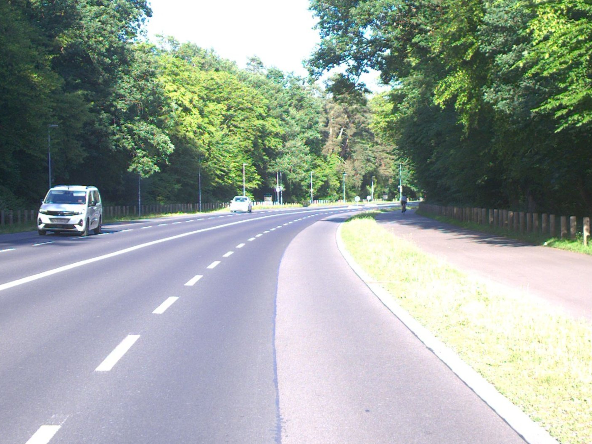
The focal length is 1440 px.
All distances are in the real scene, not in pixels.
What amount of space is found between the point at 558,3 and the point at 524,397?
73.8ft

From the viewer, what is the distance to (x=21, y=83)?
6771 cm

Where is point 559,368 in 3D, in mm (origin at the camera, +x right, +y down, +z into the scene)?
(2299, 1271, 12595)

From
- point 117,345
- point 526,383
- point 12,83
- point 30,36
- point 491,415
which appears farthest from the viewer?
point 30,36

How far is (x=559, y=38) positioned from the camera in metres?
32.5

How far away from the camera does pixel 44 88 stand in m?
67.7

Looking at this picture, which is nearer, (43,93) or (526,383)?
(526,383)

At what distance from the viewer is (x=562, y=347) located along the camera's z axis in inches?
548

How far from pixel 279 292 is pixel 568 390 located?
36.2 ft

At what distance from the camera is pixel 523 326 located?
1630 cm

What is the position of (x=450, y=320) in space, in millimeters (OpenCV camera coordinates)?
(1876, 1186, 17476)

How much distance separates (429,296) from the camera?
70.6 feet

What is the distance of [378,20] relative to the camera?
234ft

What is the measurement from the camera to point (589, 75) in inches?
1241

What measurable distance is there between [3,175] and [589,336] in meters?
63.1

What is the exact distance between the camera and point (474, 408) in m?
10.5

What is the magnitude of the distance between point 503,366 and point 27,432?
5.21 meters

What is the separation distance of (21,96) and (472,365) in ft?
201

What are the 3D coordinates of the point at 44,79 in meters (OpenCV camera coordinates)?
(-12.72, -7.16, 72.68)

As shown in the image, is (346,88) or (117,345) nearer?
(117,345)

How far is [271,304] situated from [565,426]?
9.93 m

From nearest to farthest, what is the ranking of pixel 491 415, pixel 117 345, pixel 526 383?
pixel 491 415
pixel 526 383
pixel 117 345

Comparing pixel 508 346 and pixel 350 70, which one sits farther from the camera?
pixel 350 70
